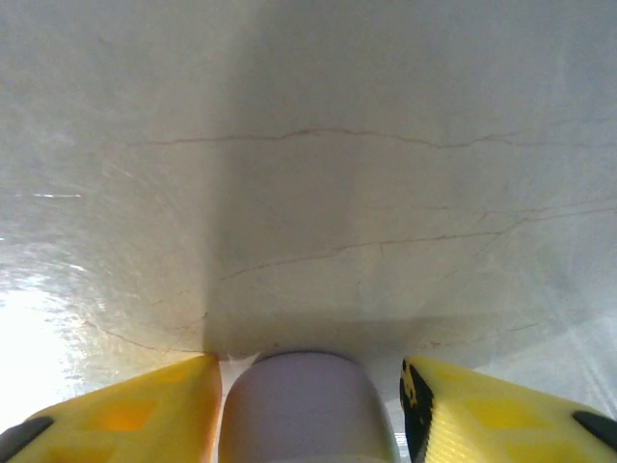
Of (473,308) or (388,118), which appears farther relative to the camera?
(473,308)

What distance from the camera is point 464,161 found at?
0.176 feet

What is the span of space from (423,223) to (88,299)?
0.062m

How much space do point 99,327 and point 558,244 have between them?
0.090 m

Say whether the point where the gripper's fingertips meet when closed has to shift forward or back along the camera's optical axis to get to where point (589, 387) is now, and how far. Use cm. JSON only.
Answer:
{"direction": "forward", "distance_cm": 3.2}

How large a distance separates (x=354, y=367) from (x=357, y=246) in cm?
3.9

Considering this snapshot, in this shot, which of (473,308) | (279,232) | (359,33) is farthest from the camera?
(473,308)

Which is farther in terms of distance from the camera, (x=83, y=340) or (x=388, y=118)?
(x=83, y=340)

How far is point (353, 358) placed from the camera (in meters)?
0.095

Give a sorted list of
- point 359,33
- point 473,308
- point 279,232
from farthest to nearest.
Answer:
point 473,308 > point 279,232 > point 359,33

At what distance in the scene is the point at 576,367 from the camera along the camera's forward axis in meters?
0.111

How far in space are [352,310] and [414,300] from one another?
0.51 inches

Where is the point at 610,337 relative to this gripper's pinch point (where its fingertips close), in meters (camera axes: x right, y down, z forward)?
(0.079, -0.008, 0.006)

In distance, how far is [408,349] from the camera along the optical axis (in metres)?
0.094

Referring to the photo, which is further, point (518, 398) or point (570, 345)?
point (570, 345)

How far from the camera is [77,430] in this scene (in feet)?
0.197

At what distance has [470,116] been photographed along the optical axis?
4.8cm

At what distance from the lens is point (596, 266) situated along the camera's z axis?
0.246ft

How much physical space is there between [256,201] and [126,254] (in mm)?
24

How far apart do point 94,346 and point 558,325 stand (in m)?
0.108

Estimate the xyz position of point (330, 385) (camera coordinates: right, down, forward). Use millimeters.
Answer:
(6, 32, 80)

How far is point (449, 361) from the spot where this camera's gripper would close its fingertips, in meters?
0.038

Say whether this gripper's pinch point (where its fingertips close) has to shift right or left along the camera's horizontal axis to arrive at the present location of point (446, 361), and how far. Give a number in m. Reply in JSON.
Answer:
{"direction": "right", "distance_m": 0.037}

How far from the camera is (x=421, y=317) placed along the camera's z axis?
0.274 feet

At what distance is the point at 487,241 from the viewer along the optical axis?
0.218 ft

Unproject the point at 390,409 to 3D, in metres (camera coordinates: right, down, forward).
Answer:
(0.028, 0.058, 0.123)

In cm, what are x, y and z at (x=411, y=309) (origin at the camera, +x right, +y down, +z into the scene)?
(2.3, 1.6, 8.0)
